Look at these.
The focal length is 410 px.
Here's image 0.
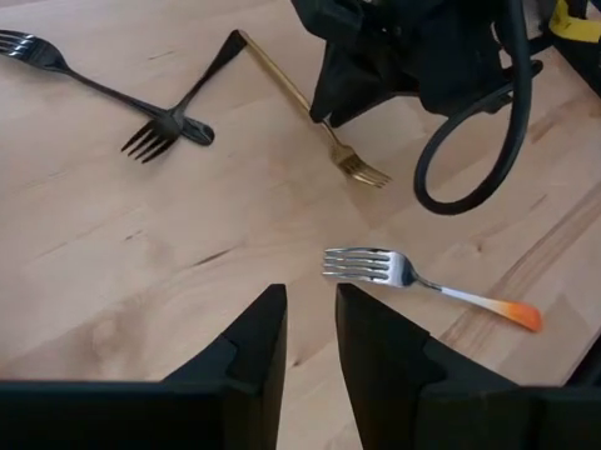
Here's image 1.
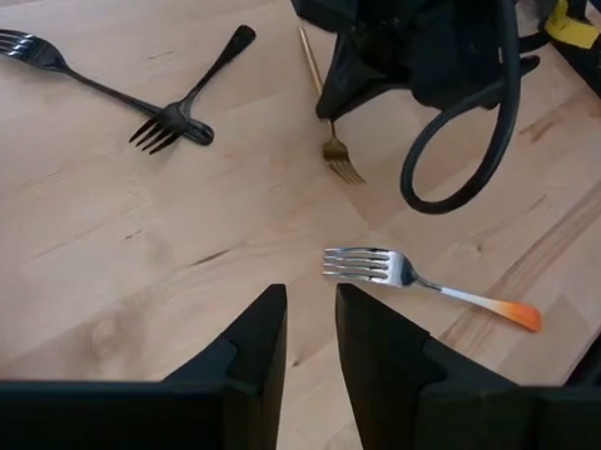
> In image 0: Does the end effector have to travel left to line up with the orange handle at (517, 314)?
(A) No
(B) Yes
(A) No
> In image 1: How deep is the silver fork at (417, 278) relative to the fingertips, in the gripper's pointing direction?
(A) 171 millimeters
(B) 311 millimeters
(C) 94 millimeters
(A) 171 millimeters
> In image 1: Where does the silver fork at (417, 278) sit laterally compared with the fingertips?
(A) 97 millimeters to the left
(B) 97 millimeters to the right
(B) 97 millimeters to the right
